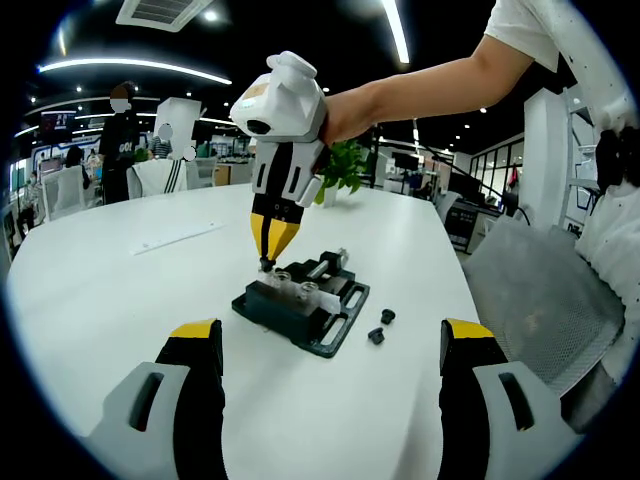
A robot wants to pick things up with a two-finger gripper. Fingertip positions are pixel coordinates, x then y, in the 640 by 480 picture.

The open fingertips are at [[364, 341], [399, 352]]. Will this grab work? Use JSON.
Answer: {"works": false, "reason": "slips"}

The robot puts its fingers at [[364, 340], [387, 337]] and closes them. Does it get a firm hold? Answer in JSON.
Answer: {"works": true}

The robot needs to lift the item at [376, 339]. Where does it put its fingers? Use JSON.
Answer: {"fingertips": [[358, 333], [392, 343]]}

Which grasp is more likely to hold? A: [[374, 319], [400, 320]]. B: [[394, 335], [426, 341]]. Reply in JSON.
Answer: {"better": "A", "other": "misses"}

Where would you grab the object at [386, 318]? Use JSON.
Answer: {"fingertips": [[372, 314], [401, 322]]}

